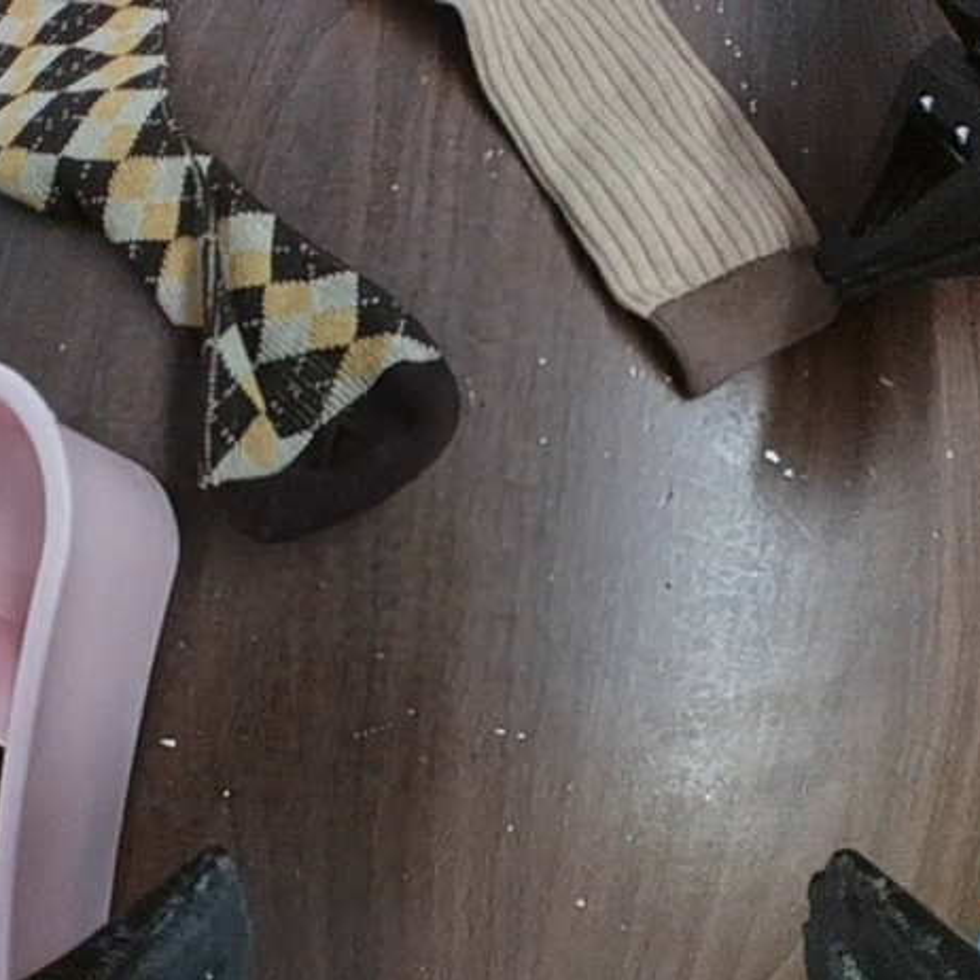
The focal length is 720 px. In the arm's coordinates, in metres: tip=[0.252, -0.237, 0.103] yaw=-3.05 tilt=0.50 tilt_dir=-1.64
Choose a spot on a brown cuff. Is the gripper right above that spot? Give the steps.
Brown cuff: at (773, 302)
Spot straight below the gripper: (497, 749)
Offset right in the picture ≈ 0.084 m
Offset up in the picture ≈ 0.131 m
Picture right, in the arm's axes = (cos(yaw), sin(yaw)) = (cos(-3.05), sin(-3.05)) = (-0.996, -0.091)
Picture up, in the arm's axes = (-sin(yaw), cos(yaw)) = (0.091, -0.996)
Move = offset right · picture right + offset up · picture up = 0.084 · (-0.996, -0.091) + 0.131 · (0.091, -0.996) = (-0.072, -0.138) m
Target = tip + move = (0.252, -0.237) + (-0.072, -0.138) = (0.180, -0.375) m
Distance to move = √((-0.072)² + (-0.138)²) = 0.156 m
Lined up (within 0.02 m)? 0.156 ≥ 0.02, so no
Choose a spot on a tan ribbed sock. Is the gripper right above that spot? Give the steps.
Tan ribbed sock: at (675, 196)
Spot straight below the gripper: (497, 749)
Offset right in the picture ≈ 0.054 m
Offset up in the picture ≈ 0.164 m
Picture right, in the arm's axes = (cos(yaw), sin(yaw)) = (cos(-3.05), sin(-3.05)) = (-0.996, -0.091)
Picture up, in the arm's axes = (-sin(yaw), cos(yaw)) = (0.091, -0.996)
Move = offset right · picture right + offset up · picture up = 0.054 · (-0.996, -0.091) + 0.164 · (0.091, -0.996) = (-0.039, -0.168) m
Target = tip + move = (0.252, -0.237) + (-0.039, -0.168) = (0.213, -0.405) m
Distance to move = √((-0.039)² + (-0.168)²) = 0.172 m
Lined up (within 0.02 m)? 0.172 ≥ 0.02, so no
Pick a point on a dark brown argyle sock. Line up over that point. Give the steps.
Dark brown argyle sock: at (329, 391)
Spot straight below the gripper: (497, 749)
Offset right in the picture ≈ -0.045 m
Offset up in the picture ≈ 0.096 m
Picture right, in the arm's axes = (cos(yaw), sin(yaw)) = (cos(-3.05), sin(-3.05)) = (-0.996, -0.091)
Picture up, in the arm's axes = (-sin(yaw), cos(yaw)) = (0.091, -0.996)
Move = offset right · picture right + offset up · picture up = -0.045 · (-0.996, -0.091) + 0.096 · (0.091, -0.996) = (0.054, -0.092) m
Target = tip + move = (0.252, -0.237) + (0.054, -0.092) = (0.306, -0.329) m
Distance to move = √(0.054² + (-0.092)²) = 0.107 m
Lined up already (within 0.02 m)? 0.107 ≥ 0.02, so no
